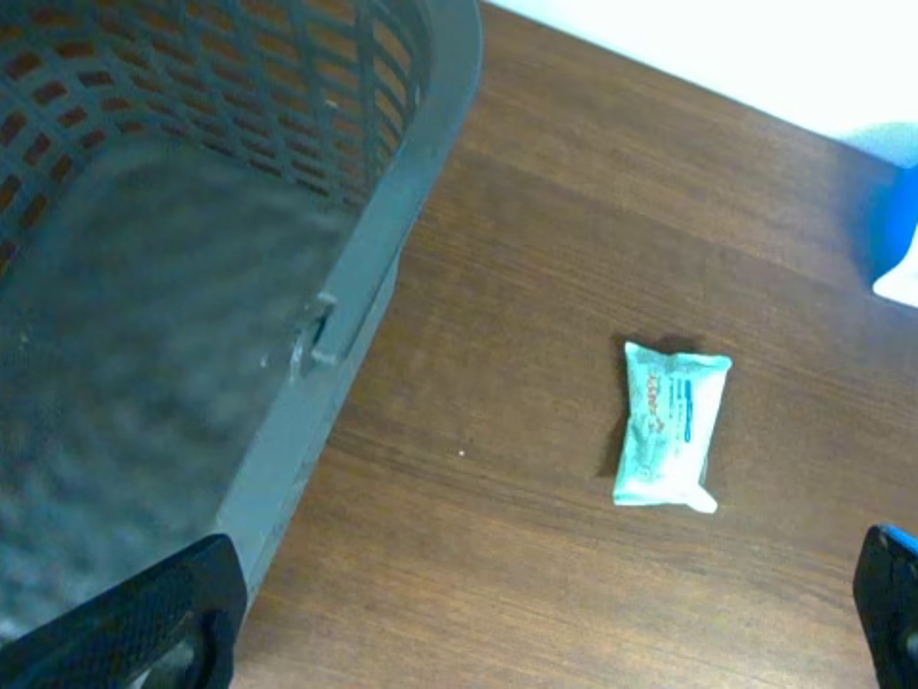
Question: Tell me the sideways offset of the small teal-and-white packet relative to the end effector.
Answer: 9.7 cm to the right.

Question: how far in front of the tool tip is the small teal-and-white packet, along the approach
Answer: About 35.9 cm.

